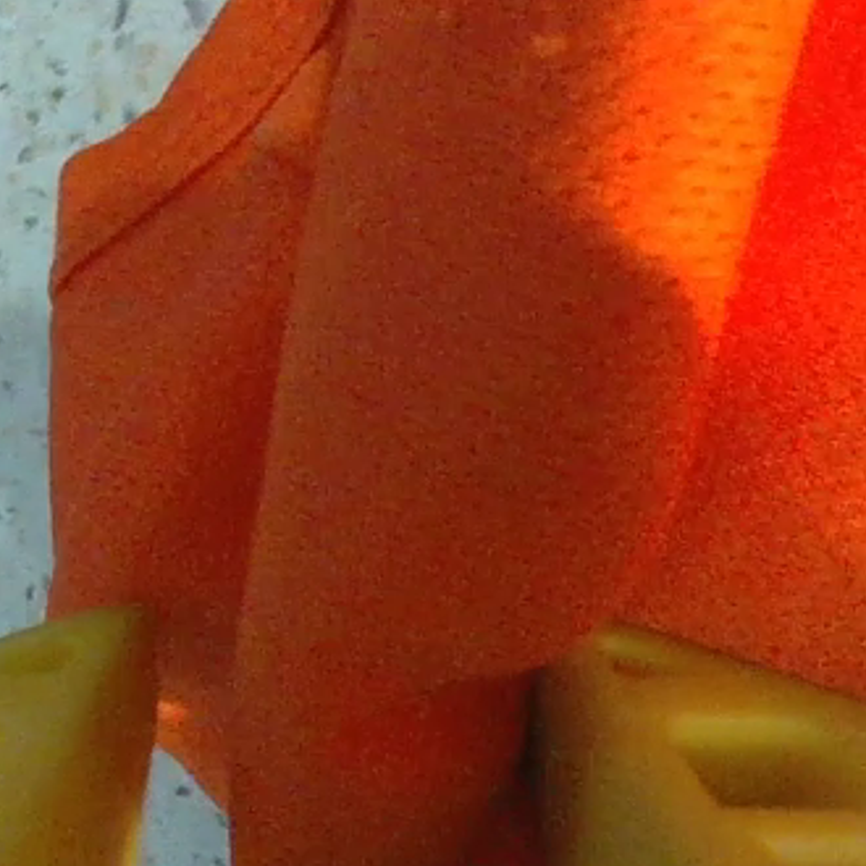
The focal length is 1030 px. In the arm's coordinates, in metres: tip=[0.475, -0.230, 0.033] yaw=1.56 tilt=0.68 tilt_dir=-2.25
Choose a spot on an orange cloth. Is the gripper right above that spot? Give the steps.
Orange cloth: pixel (631, 224)
Going straight down, the gripper lands at: (334, 665)
Gap right in the picture ≈ 0.029 m
Gap up in the picture ≈ 0.039 m
Picture right, in the arm's axes = (cos(yaw), sin(yaw)) = (cos(1.56), sin(1.56)) = (0.011, 1.000)
Picture up, in the arm's axes = (-sin(yaw), cos(yaw)) = (-1.000, 0.011)
Move = gap right * picture right + gap up * picture up = 0.029 * (0.011, 1.000) + 0.039 * (-1.000, 0.011) = (-0.039, 0.029) m
Goal = tip + move = (0.475, -0.230) + (-0.039, 0.029) = (0.436, -0.201) m
Length of the move = sqrt((-0.039)^2 + 0.029^2) = 0.049 m
Lined up (within 0.02 m)? 0.049 >= 0.02, so no
